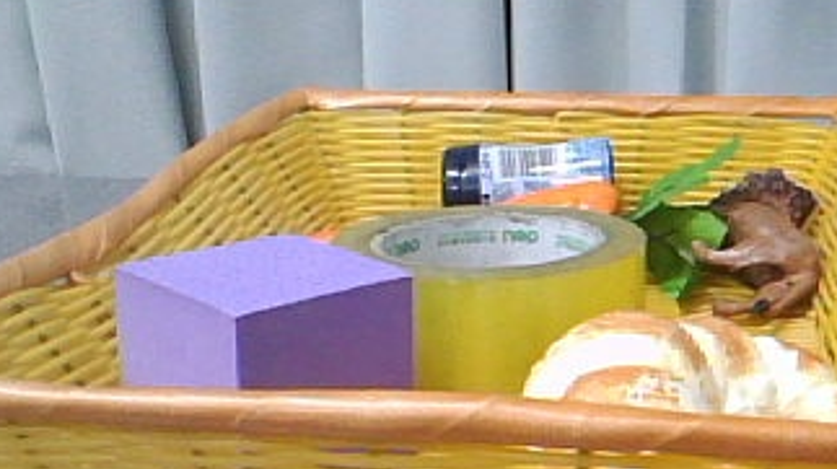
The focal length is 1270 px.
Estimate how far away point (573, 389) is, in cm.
33.1
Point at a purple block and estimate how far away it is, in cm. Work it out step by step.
Pixel: (273, 312)
Opposite edges: (117, 312), (413, 312)
Size in pixels = 413 - 117 = 296 px
Real size: about 8.1 cm
Depth = focal length * real size / size in pixels = 1270 * 8.1 / 296 = 34.8 cm
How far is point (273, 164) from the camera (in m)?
0.580
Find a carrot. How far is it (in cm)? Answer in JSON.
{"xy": [605, 190], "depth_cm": 54.2}
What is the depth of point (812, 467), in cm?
27.5
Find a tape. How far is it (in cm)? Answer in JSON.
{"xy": [509, 275], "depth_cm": 39.7}
